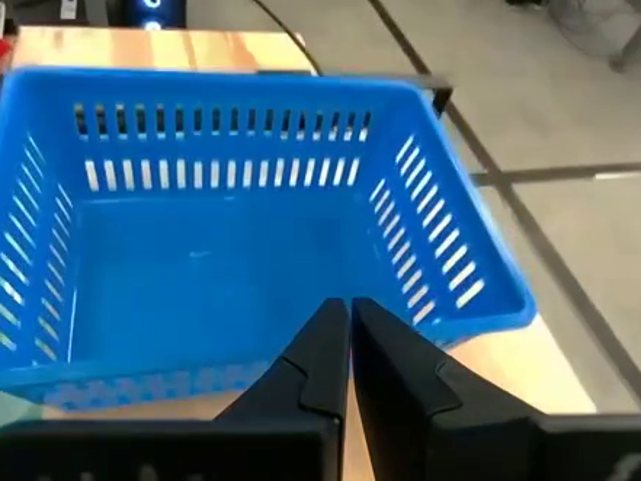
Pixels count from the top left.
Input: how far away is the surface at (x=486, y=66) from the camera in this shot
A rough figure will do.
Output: 87 inches
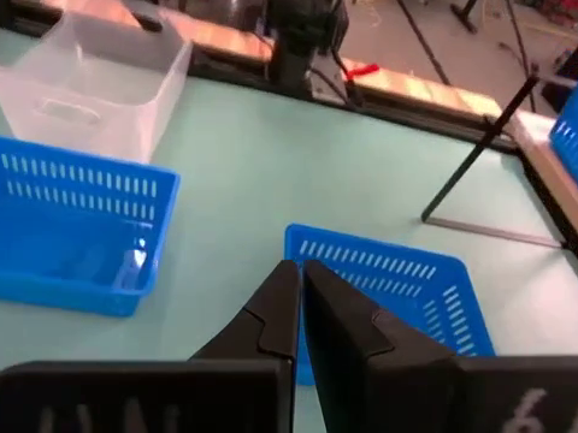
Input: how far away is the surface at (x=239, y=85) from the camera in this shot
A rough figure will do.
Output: 21 inches
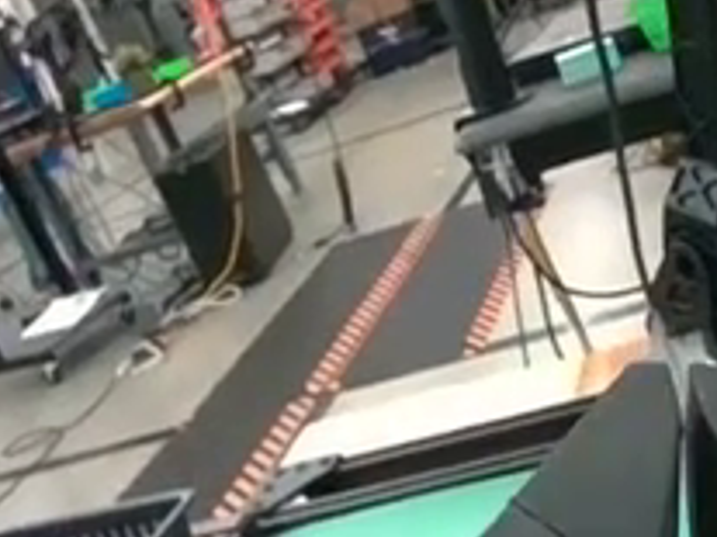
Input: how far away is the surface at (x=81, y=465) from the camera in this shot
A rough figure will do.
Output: 140 inches
